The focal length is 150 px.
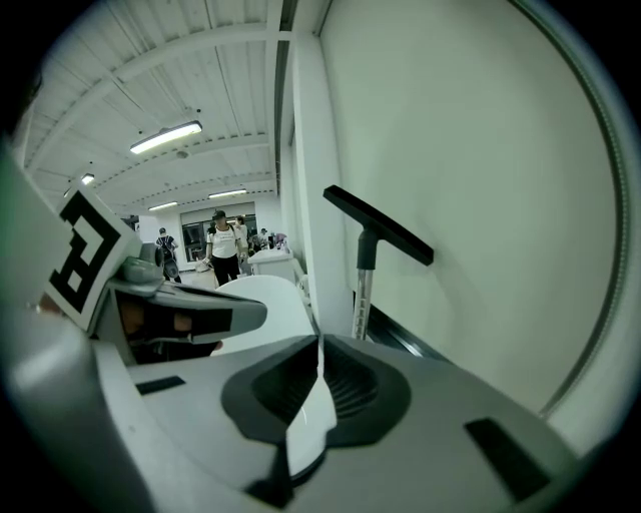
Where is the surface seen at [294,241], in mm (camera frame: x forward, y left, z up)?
(2472, 432, 256)

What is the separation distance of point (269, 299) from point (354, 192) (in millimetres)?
987

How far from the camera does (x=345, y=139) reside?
22.55 inches

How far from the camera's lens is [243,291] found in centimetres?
113.9

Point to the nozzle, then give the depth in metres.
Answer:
(380, 225), 0.282 metres

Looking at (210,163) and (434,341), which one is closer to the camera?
(434,341)

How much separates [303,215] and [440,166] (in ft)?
2.15

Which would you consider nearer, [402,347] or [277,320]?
[402,347]

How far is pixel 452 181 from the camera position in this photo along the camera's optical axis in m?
0.21

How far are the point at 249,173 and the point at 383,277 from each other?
15.820 feet

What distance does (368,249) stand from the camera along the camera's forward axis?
0.28 m

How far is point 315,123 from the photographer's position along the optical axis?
0.62m

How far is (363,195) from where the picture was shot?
20.75 inches

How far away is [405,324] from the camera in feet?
1.23

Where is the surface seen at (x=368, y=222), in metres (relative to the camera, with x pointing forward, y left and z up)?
(0.291, -0.094, 0.069)

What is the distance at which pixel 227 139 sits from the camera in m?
2.08

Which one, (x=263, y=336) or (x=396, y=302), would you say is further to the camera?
(x=263, y=336)

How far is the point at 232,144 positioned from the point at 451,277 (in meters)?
3.37
